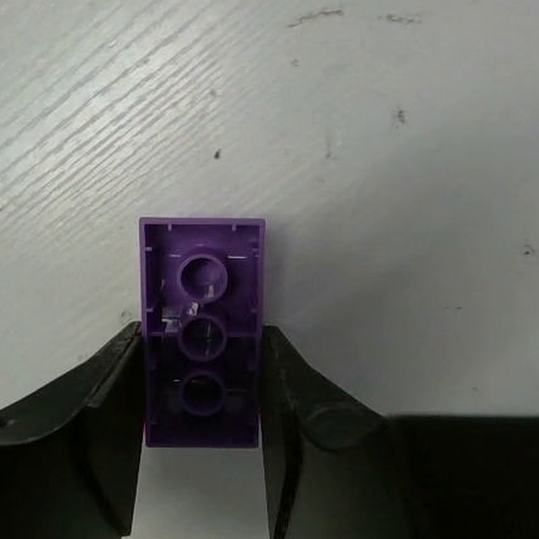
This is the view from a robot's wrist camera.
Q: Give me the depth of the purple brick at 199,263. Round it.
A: 0.13 metres
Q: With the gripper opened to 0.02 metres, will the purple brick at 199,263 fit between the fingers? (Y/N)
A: N
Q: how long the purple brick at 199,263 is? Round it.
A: 0.06 metres
